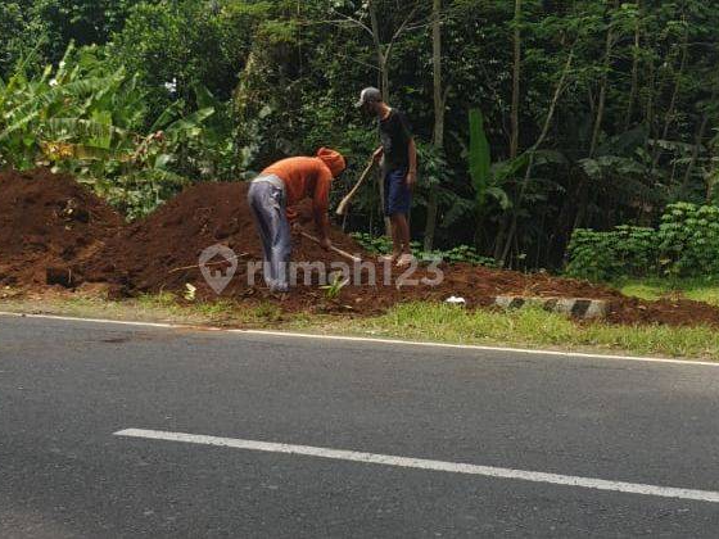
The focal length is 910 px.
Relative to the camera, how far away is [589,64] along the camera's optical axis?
17449 millimetres

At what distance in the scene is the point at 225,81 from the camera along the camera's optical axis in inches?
870

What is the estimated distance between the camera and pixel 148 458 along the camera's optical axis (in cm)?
446

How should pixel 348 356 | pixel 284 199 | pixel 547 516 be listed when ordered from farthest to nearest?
1. pixel 284 199
2. pixel 348 356
3. pixel 547 516

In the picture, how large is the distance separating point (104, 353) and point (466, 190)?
12.0m

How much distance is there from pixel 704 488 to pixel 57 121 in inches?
540

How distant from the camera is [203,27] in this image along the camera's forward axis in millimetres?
20898

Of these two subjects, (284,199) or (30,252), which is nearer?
(284,199)

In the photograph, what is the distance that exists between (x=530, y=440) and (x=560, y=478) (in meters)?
0.62

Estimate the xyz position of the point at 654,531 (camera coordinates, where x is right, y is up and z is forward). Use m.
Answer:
(1.16, -1.04, 3.66)

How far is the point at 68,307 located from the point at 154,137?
727 cm

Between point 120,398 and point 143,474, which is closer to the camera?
point 143,474

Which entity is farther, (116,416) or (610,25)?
(610,25)

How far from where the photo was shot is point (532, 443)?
4859 millimetres

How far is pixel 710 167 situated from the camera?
17.6 m

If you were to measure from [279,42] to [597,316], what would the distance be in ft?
39.5

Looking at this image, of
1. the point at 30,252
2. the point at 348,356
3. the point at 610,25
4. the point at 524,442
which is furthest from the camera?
the point at 610,25

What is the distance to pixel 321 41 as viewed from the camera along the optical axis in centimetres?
1859

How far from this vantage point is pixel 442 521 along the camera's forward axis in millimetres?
3725

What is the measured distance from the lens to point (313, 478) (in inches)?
166

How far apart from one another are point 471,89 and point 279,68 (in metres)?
4.43

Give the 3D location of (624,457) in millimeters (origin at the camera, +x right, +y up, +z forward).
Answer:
(1328, -944, 4642)

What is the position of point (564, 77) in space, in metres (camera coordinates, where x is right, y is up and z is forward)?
(3.69, 3.47, 16.67)
